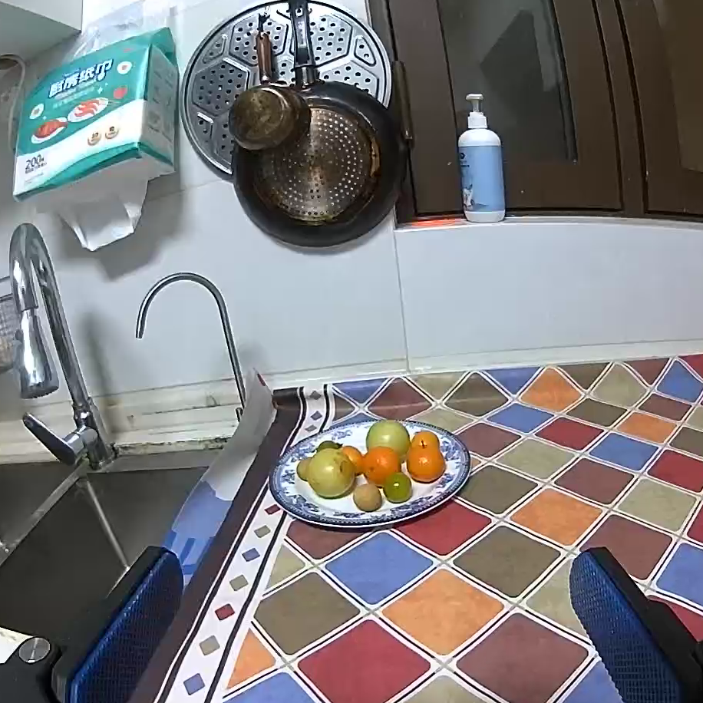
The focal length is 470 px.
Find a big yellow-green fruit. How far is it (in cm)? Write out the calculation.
Location: (332, 475)
Edge pixels: (313, 456), (347, 491)
Apparent size = sqrt((347 - 313)^2 + (491 - 456)^2) = 49 px
True size ≈ 4.9 cm
Depth = focal length * true size / apparent size = 470 * 4.9 / 49 = 47.0 cm
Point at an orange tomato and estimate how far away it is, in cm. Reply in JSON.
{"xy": [379, 464], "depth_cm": 48.2}
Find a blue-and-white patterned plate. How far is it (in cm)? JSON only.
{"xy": [294, 496], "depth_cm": 48.5}
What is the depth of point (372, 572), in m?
0.38
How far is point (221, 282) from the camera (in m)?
0.65
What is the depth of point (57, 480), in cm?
63.6
